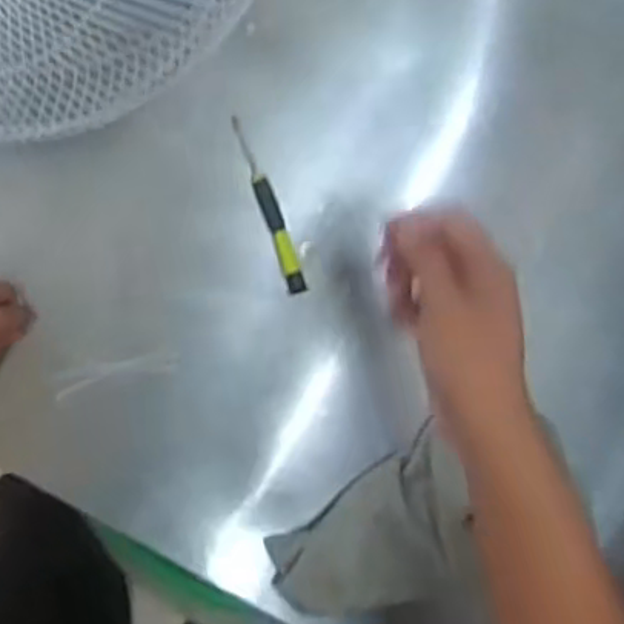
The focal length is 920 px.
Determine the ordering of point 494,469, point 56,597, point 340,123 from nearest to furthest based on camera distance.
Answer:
point 494,469, point 340,123, point 56,597

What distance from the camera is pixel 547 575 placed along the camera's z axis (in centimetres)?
52.1

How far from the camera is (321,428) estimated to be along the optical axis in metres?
0.712

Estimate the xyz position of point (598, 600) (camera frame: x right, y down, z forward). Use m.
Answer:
(0.144, 0.144, 0.513)

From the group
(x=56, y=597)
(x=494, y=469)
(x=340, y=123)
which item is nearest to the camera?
(x=494, y=469)

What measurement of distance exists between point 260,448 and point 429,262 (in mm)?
243

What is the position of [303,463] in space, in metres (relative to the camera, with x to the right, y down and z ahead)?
(-0.008, 0.110, 0.710)

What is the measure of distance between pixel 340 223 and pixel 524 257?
0.146m

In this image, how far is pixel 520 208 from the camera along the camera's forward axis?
72.8cm

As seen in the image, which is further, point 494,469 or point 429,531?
point 429,531

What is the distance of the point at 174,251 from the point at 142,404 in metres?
0.120

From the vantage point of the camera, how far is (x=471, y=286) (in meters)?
0.536

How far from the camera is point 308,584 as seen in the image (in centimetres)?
70.0

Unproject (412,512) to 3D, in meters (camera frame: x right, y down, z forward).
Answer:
(0.071, 0.143, 0.707)

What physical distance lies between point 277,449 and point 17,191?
28.1cm

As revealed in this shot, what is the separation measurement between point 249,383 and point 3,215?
23.2 centimetres

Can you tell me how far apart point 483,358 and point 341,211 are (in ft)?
0.718

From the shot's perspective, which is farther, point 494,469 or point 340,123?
point 340,123

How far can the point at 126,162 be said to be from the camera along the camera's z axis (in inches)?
27.09

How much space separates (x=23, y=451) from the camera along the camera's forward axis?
0.700 m

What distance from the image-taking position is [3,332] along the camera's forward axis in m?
0.648

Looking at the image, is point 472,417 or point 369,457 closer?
point 472,417

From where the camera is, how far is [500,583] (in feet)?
1.745
